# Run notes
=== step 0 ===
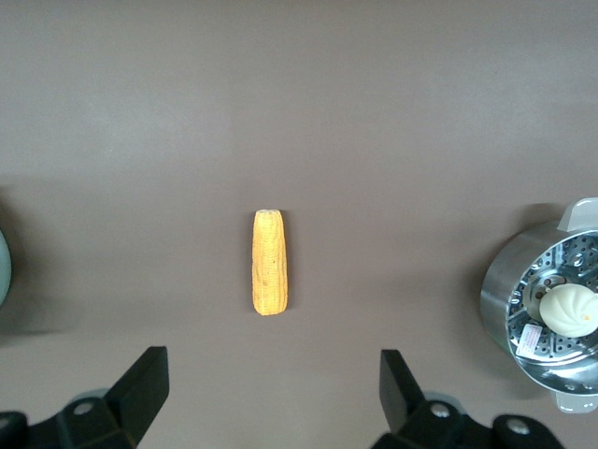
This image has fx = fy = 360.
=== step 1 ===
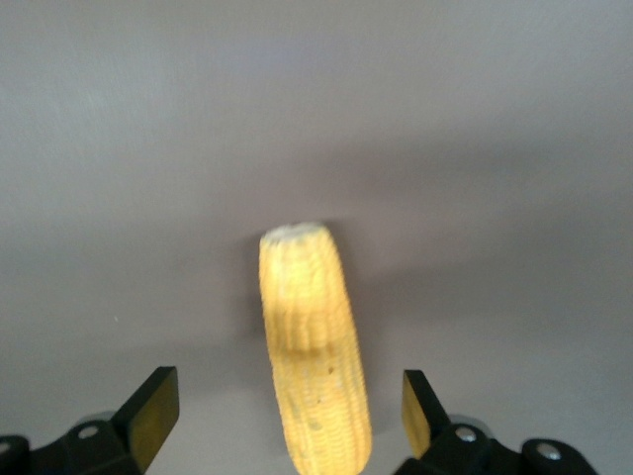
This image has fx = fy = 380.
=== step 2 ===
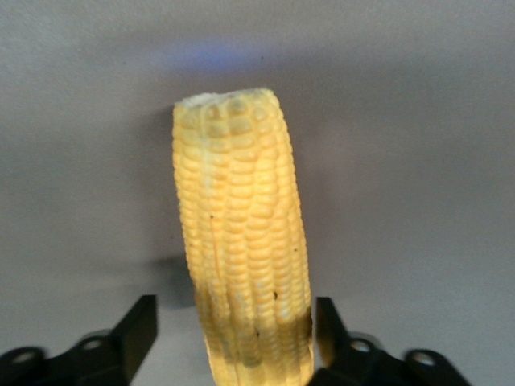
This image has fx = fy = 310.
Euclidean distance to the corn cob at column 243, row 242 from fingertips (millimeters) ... 74
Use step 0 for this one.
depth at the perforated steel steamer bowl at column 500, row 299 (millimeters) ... 498
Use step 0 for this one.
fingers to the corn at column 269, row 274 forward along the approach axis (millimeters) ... 345
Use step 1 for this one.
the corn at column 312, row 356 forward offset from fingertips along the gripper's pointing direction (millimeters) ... 28
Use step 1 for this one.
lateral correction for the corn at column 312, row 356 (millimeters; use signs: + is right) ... 8
